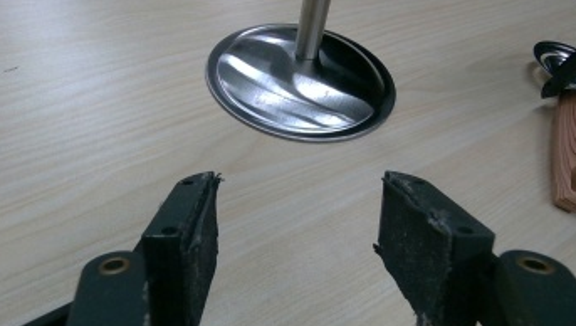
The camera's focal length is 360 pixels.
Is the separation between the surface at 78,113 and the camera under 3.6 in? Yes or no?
no
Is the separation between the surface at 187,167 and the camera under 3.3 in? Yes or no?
no
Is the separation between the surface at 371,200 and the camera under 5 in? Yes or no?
no
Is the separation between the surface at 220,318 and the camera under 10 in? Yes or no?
yes
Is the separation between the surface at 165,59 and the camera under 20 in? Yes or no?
yes
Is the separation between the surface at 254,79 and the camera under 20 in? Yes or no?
yes
